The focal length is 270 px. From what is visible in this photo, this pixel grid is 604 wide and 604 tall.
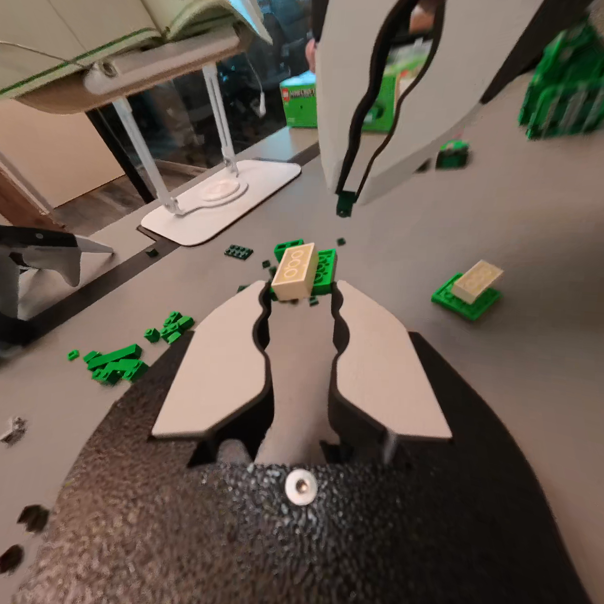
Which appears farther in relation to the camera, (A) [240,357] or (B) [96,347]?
(B) [96,347]

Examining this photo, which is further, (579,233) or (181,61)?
(181,61)

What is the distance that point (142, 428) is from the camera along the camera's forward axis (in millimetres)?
62

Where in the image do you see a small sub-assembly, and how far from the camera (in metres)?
(302, 272), 0.122 metres

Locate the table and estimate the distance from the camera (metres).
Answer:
[495, 380], 0.156 metres

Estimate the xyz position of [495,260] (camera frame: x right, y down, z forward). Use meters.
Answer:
(0.156, -0.033, 0.217)

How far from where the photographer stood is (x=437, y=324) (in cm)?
18.8

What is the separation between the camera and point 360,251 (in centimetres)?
25.9

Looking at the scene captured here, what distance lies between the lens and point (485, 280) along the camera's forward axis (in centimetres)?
18.5

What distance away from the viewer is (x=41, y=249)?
0.28 metres

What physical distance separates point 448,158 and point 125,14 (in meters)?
0.35

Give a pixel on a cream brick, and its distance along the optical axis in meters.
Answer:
(468, 289), 0.183 meters

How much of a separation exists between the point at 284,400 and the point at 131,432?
0.12m

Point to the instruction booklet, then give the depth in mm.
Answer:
[194,17], 274 mm

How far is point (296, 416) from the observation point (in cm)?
16.3

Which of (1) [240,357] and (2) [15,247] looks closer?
(1) [240,357]

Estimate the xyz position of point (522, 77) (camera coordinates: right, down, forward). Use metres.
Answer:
(0.408, -0.416, 0.499)

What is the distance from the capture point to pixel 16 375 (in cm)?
23.5

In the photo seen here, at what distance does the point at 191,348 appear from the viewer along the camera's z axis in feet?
0.28

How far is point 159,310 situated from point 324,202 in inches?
9.02

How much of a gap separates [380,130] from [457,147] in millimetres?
173
